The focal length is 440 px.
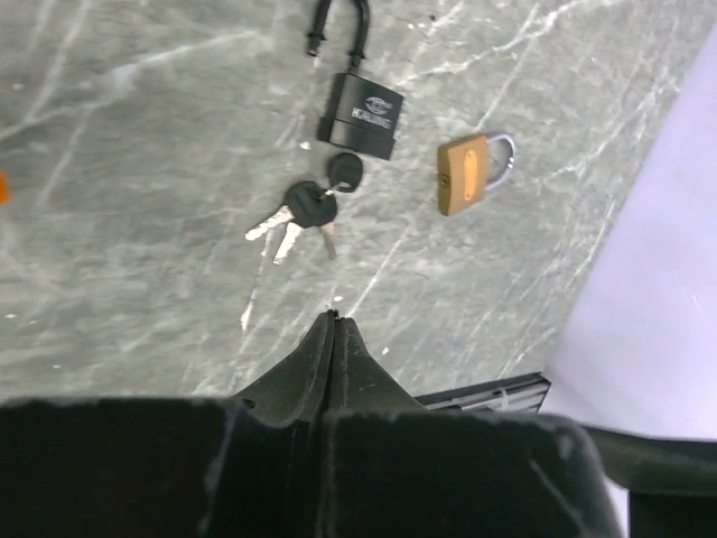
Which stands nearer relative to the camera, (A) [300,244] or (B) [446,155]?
(A) [300,244]

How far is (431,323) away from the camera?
50.4cm

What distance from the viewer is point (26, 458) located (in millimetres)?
31

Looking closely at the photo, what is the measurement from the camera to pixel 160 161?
263 mm

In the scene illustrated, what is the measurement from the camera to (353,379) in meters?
0.09

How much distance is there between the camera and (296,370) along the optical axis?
0.309ft

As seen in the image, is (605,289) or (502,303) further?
(605,289)

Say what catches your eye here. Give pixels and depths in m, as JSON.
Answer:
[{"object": "key", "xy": [305, 210], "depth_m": 0.322}, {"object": "brass padlock", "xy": [471, 174], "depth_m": 0.409}, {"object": "black padlock", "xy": [361, 112], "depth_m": 0.302}]

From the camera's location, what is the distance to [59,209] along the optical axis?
0.793ft

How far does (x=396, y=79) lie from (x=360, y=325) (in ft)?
0.74

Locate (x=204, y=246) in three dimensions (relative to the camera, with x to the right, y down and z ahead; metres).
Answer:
(-0.105, -0.018, 0.302)

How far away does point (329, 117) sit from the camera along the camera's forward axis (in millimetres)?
302

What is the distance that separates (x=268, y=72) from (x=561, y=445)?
29.3cm

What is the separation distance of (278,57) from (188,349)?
21.5 centimetres

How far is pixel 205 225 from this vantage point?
296mm

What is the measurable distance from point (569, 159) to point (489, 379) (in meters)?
0.33

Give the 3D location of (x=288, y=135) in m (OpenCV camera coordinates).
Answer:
(-0.048, -0.095, 0.305)

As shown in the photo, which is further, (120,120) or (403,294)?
(403,294)
